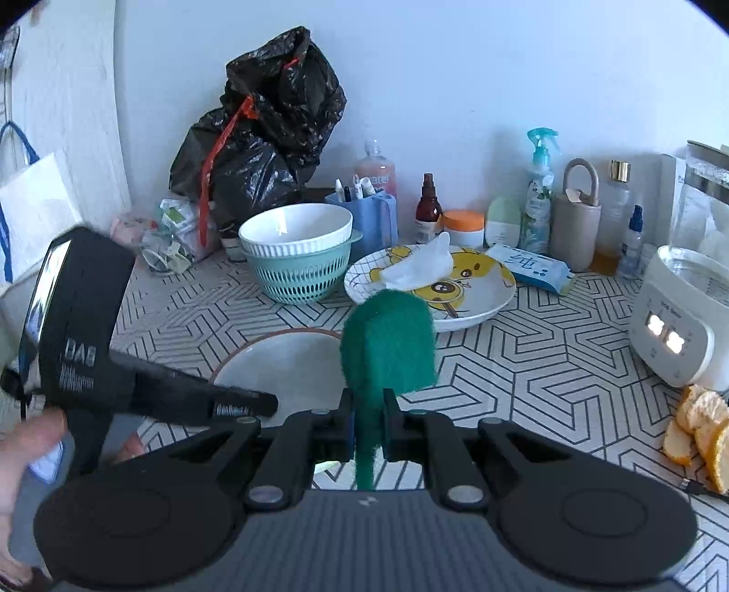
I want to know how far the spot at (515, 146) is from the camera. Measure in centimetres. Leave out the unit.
46.4
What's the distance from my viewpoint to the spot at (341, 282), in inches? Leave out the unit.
17.1
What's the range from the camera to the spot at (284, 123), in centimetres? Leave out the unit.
49.9
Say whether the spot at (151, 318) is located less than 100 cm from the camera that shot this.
yes
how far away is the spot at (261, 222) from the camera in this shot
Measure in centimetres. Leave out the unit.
44.0
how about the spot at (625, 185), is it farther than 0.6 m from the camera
no
